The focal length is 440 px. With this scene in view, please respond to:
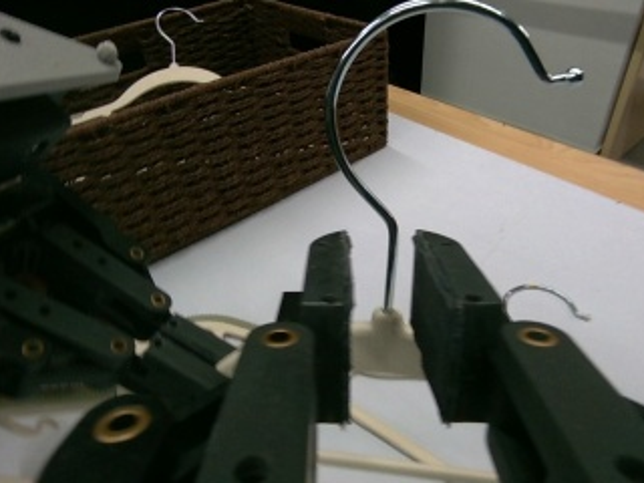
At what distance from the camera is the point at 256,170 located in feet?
1.241

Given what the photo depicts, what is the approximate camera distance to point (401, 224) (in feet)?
1.203

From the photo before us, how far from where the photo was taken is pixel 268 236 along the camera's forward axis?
1.231 ft

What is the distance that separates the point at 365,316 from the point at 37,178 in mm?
203

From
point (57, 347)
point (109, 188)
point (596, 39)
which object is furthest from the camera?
point (596, 39)

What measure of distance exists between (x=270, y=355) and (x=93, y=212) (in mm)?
136

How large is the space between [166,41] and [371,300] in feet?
1.369

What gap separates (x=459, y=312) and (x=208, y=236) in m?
0.335

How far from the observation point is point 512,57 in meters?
1.375

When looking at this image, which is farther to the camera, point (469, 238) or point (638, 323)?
point (469, 238)

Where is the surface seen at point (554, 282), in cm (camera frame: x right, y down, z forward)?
(16.3, 2.9, 29.9)

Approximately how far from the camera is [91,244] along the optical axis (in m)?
0.164

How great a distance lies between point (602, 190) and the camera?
400mm

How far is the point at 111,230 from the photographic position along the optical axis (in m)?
0.173

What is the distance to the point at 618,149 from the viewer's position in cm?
137.9

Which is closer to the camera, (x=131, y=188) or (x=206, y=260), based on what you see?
(x=131, y=188)

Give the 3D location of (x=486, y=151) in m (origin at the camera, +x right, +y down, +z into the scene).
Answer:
(0.167, -0.091, 0.437)
